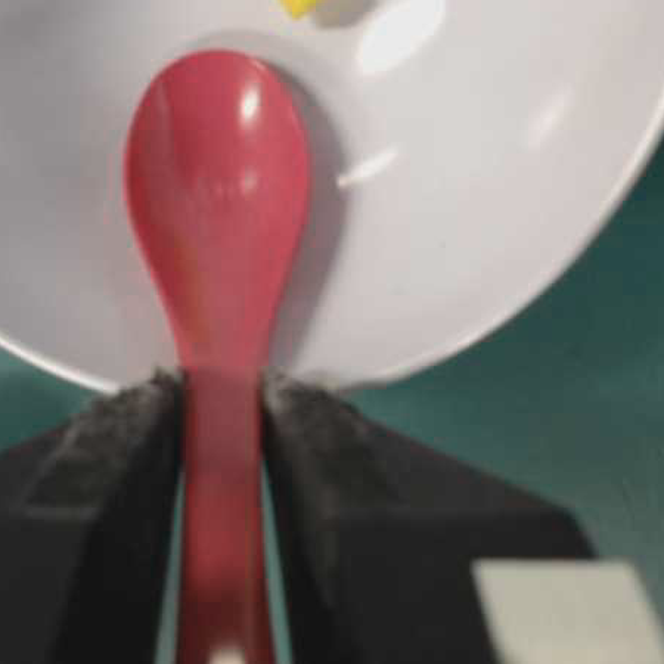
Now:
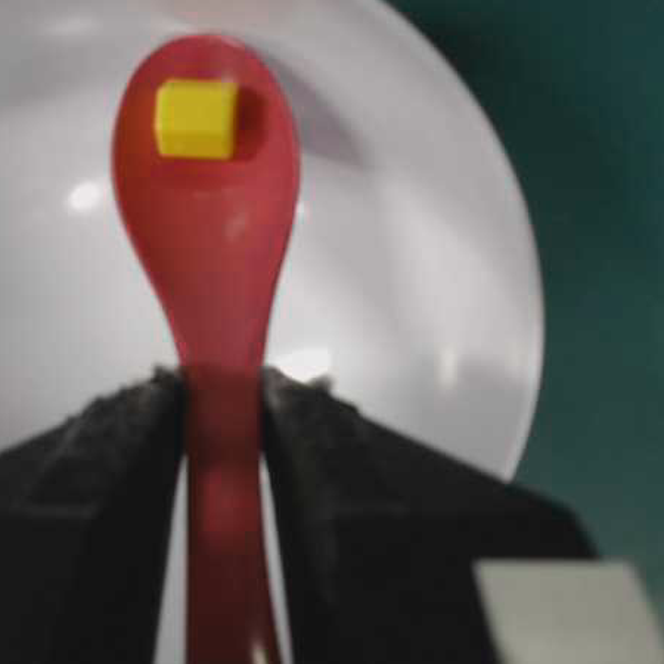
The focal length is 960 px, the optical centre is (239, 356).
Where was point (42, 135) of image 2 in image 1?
out of view
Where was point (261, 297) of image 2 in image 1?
moved
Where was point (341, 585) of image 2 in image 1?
on the gripper
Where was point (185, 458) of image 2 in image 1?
on the gripper
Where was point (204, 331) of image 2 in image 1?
moved
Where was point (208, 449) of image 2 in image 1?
moved
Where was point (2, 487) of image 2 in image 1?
on the gripper
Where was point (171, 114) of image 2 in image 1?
moved
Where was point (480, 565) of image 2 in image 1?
on the gripper
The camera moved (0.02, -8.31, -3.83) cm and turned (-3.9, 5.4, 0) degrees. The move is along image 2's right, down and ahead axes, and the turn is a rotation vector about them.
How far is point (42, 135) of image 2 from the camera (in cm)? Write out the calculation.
Same point in image 1: out of view, so can't triangulate
Depth by eye ~ 23.0 cm
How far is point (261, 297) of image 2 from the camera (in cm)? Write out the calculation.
Same point in image 1: it moved, so can't triangulate
Depth by eye ~ 15.0 cm
